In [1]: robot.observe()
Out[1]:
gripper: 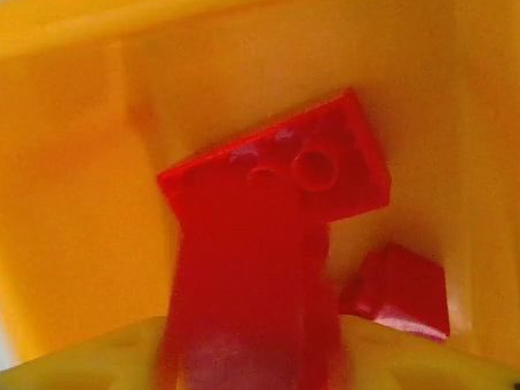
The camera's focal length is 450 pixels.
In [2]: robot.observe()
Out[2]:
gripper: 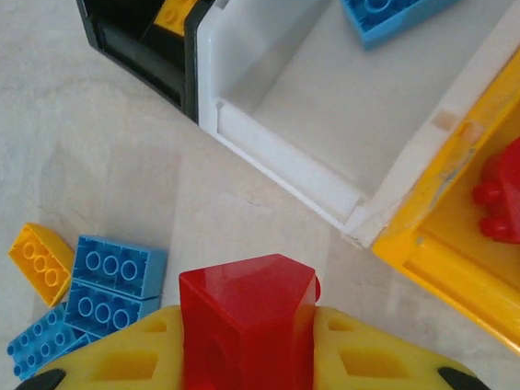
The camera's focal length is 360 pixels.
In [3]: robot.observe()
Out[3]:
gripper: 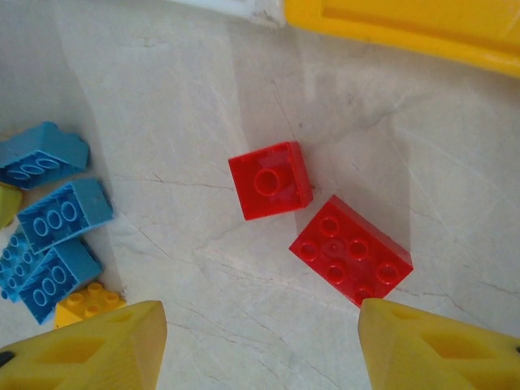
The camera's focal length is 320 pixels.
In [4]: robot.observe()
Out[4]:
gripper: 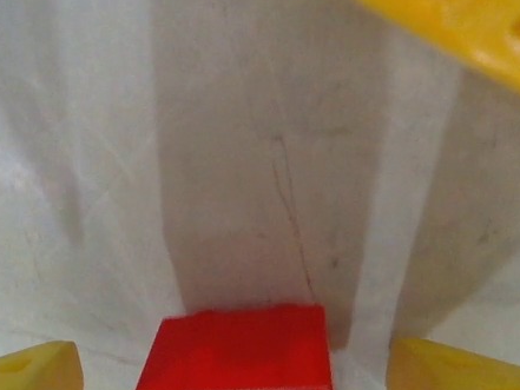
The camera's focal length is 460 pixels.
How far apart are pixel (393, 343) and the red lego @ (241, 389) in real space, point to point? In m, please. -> A straight line from pixel (393, 343) to the red lego @ (241, 389) would be 0.036m long.
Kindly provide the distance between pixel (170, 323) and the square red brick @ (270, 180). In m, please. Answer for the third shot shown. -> Pixel (170, 323) and the square red brick @ (270, 180) are 0.134m apart.
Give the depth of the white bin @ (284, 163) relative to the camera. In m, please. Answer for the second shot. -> The white bin @ (284, 163) lies at roughly 0.191m from the camera.
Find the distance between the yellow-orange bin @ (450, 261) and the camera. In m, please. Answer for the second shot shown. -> The image puts the yellow-orange bin @ (450, 261) at a depth of 0.156m.
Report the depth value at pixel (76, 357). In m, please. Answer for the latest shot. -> Judging by eye, pixel (76, 357) is 0.090m from the camera.
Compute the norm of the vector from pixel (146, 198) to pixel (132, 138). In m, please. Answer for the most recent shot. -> Pixel (146, 198) and pixel (132, 138) sit about 0.012m from each other.
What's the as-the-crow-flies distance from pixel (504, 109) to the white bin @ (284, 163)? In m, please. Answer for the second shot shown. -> Measured point to point, pixel (504, 109) and the white bin @ (284, 163) are 0.096m apart.
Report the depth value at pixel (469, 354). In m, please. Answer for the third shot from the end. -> Pixel (469, 354) sits 0.187m from the camera.
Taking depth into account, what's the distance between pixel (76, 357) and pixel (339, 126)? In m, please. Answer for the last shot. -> The 3D distance between pixel (76, 357) and pixel (339, 126) comes to 0.067m.
